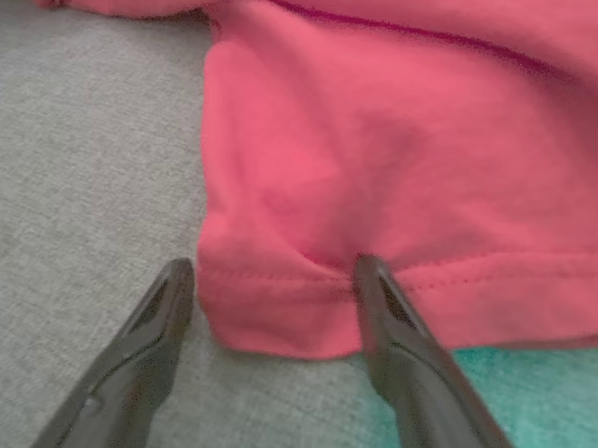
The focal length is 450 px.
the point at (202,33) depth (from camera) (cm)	17
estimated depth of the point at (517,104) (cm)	11
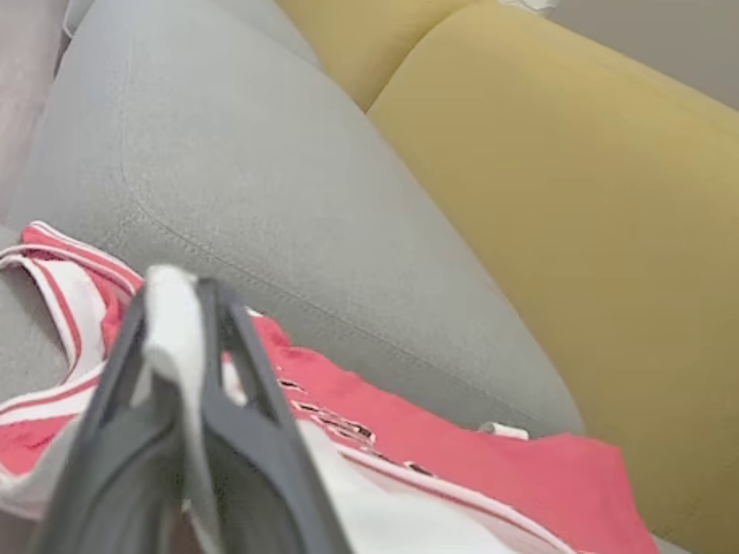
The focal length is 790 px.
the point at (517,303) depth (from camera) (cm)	110
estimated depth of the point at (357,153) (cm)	109
